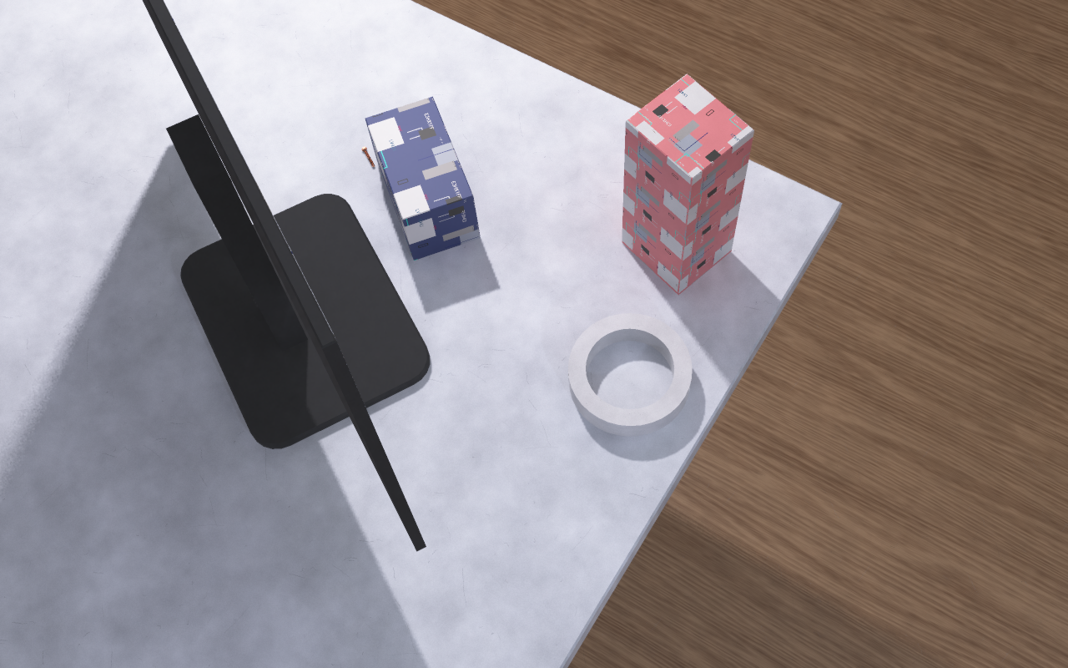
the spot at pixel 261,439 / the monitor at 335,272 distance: 0.171m
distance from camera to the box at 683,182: 0.964m
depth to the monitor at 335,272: 1.135m
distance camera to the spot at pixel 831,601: 1.720m
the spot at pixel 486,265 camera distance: 1.142m
